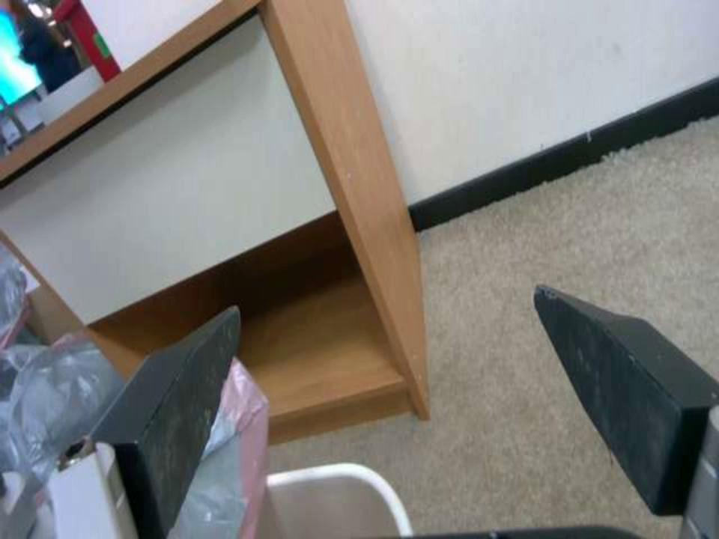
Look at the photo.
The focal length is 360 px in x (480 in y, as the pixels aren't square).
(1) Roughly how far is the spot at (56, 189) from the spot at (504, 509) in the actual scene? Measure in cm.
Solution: ~56.2 cm
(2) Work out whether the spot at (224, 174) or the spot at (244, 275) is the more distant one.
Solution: It's the spot at (244, 275).
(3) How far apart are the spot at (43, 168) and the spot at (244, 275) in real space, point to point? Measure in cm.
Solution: Somewhere around 48.8 cm.
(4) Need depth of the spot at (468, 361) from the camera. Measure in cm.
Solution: 55.5 cm, roughly.
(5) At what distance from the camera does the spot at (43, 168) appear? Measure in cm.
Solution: Approximately 36.5 cm.
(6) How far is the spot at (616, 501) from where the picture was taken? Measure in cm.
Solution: Approximately 38.2 cm.
